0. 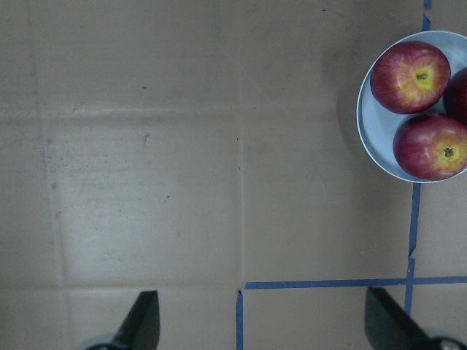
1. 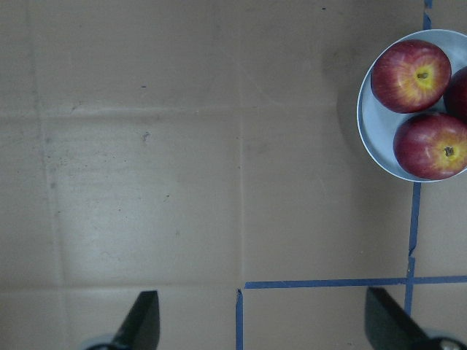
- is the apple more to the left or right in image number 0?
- right
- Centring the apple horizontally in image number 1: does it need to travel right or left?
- left
